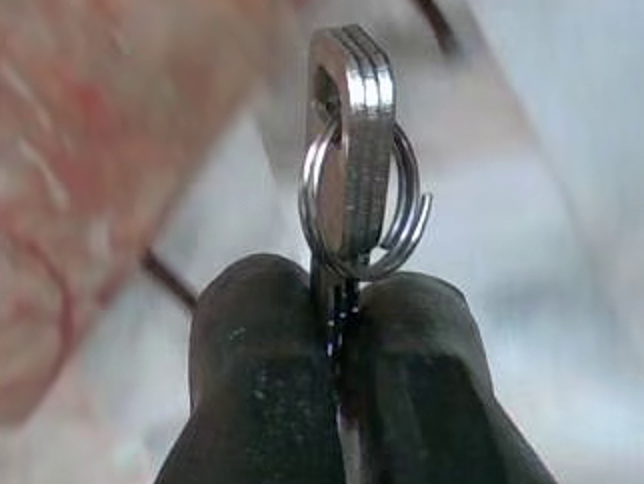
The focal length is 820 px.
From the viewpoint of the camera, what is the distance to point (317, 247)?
88 millimetres

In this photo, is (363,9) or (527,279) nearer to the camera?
(527,279)

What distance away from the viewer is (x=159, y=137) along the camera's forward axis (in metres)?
0.719

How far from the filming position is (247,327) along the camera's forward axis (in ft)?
0.261

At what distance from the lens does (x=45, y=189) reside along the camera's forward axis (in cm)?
63.4

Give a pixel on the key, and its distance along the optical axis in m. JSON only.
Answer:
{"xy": [353, 141], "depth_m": 0.078}

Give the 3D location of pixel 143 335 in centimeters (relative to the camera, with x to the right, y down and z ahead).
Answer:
(-21.8, 11.5, 97.9)

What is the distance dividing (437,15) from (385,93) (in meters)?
0.917

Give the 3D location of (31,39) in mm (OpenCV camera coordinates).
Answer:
(-206, -144, 570)

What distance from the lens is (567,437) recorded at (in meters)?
0.813

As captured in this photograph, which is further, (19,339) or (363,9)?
(363,9)

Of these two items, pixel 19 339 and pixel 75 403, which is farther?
pixel 75 403

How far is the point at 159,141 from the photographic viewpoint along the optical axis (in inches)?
28.39

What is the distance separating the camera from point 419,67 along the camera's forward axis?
3.394 ft

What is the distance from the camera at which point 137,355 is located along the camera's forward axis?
969 millimetres

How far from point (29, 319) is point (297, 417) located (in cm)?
65.9

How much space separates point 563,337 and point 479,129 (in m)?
0.270

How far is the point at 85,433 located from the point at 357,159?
940mm
